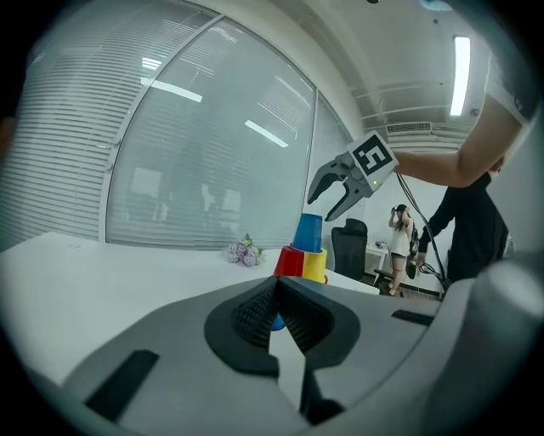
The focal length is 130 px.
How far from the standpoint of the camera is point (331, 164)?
10.09 inches

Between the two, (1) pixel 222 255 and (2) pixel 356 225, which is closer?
(1) pixel 222 255

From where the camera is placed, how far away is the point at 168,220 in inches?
17.07

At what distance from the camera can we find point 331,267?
1.42 metres

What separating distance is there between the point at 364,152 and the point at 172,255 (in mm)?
625

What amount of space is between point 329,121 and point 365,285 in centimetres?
153.5

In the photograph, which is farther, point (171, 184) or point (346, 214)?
point (346, 214)

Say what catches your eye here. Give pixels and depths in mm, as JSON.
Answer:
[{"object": "office chair", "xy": [348, 243], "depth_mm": 1099}]

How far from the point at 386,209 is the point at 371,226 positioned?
1.610ft

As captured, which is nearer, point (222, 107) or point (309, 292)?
point (309, 292)

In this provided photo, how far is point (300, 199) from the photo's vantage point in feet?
3.08

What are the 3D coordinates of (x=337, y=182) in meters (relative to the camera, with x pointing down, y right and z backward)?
(-0.363, 0.713, -1.346)

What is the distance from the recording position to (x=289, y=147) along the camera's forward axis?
31.75 inches

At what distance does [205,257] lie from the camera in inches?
18.11

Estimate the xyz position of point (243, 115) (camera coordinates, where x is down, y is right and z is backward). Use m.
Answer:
(-0.524, -0.160, -0.570)

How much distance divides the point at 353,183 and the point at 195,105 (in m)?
0.69

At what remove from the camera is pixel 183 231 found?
47.6 cm

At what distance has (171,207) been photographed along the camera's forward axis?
43.6 centimetres
